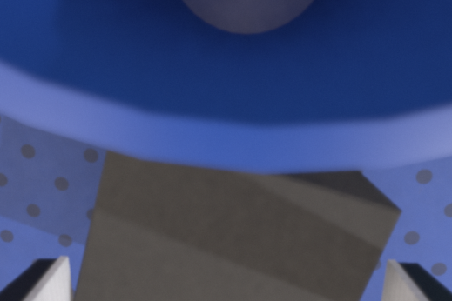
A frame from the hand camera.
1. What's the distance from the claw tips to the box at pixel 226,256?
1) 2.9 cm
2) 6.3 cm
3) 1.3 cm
3
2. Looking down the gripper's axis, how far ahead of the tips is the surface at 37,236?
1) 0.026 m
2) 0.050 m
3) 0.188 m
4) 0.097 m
2
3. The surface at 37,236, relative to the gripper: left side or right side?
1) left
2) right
1
